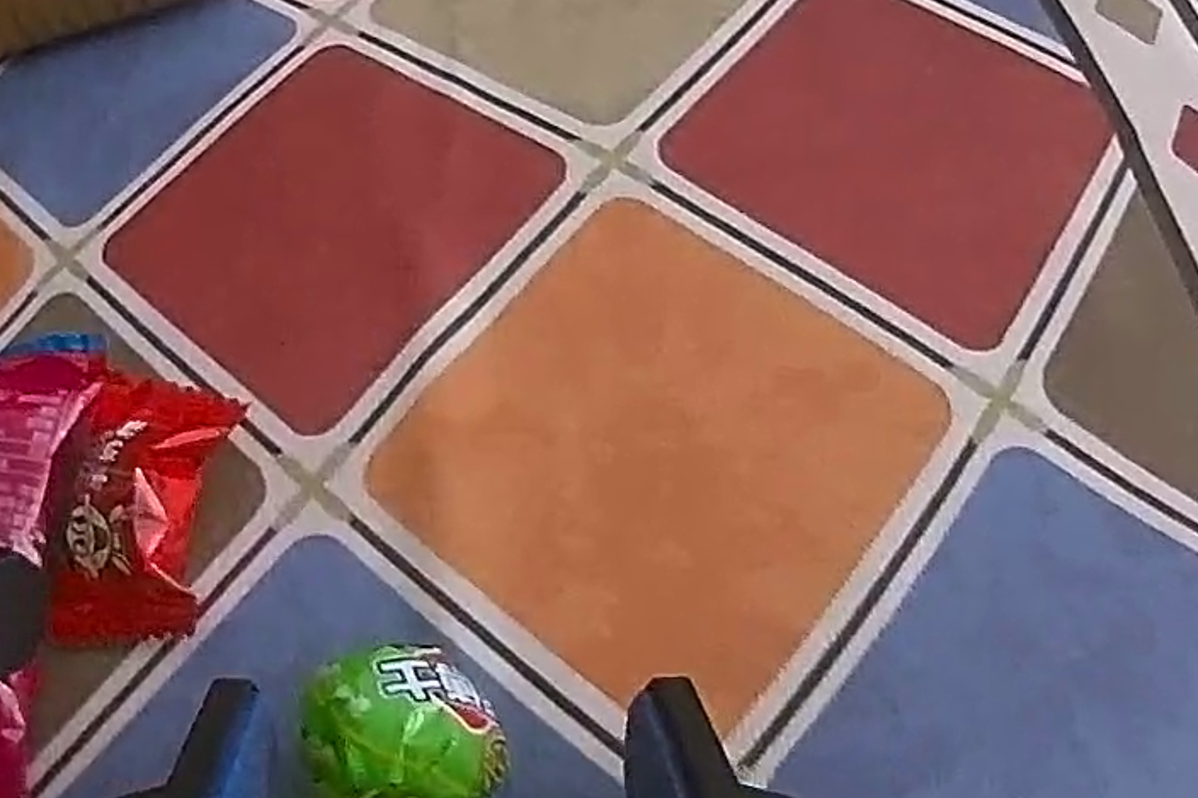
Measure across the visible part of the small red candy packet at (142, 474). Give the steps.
Real size ≈ 4.1 cm
Edge pixels: (104, 643), (163, 381)
Size in the image = √((163 − 104)² + (643 − 381)²) = 269 px
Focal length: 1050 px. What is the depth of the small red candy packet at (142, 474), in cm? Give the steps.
Depth = focal length × real size / size in the image = 1050 × 4.1 / 269 = 16.0 cm
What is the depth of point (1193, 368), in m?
0.135
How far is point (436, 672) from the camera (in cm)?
12.0
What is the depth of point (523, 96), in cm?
18.8
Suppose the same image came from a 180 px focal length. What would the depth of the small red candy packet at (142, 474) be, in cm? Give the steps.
Depth = focal length × real size / size in the image = 180 × 4.1 / 269 = 2.7 cm
